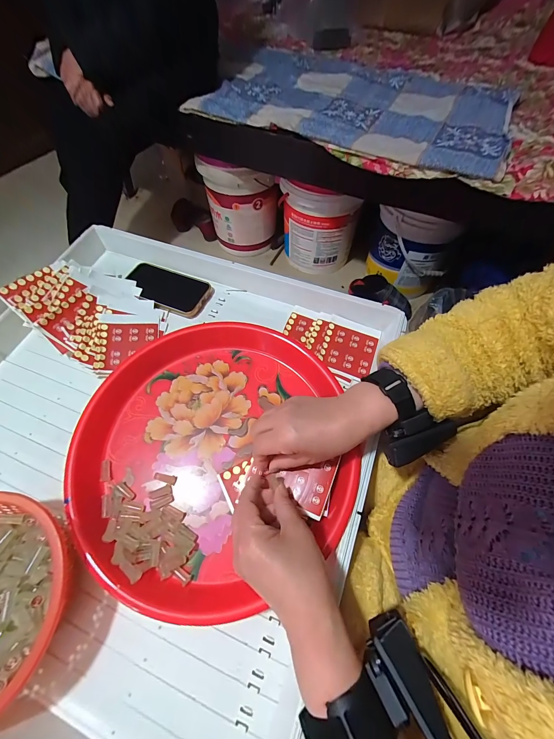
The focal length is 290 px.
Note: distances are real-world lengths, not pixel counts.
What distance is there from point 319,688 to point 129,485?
0.881 ft

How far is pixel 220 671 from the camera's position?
27.9cm

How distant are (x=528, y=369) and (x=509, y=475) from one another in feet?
0.41

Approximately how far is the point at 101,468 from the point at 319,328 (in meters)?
0.35

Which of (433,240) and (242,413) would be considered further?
(433,240)

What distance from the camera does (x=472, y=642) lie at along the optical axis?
0.16 metres

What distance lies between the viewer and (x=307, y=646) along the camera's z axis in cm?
21.2

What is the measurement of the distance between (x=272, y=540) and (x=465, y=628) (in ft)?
0.45

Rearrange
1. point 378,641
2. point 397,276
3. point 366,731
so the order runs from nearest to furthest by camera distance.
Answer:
1. point 366,731
2. point 378,641
3. point 397,276

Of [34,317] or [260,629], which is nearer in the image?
[260,629]

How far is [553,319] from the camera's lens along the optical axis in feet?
0.78

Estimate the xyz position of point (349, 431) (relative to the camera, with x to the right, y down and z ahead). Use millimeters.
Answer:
(72, 62, 285)

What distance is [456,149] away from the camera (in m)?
0.64

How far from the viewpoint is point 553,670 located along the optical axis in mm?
138

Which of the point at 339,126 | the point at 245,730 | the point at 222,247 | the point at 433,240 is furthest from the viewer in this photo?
the point at 222,247

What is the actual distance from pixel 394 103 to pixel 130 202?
1467 mm

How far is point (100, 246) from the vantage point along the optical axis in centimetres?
55.7

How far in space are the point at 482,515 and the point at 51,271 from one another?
612 millimetres

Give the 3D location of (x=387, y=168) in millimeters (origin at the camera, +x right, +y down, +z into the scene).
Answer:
(260, -471, 671)

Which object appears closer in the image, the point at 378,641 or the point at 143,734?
the point at 378,641

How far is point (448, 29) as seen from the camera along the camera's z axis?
0.97 meters

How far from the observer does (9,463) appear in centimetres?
36.8

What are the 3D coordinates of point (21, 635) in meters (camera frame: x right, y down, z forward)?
(-0.218, 0.226, 0.244)
